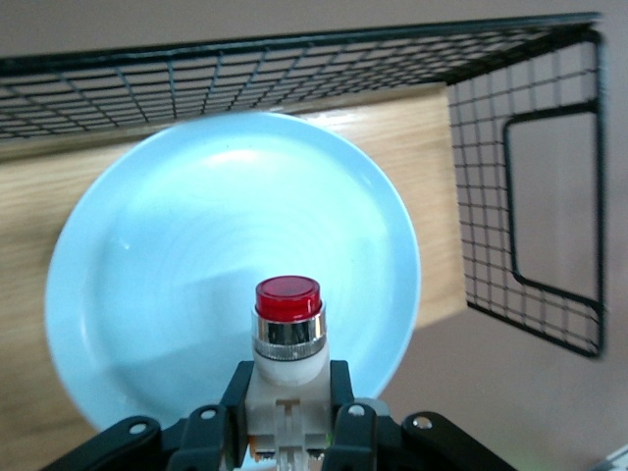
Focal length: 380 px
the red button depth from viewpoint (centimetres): 13.2
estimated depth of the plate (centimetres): 20.8
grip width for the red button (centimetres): 2.3
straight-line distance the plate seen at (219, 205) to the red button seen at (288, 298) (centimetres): 9.6
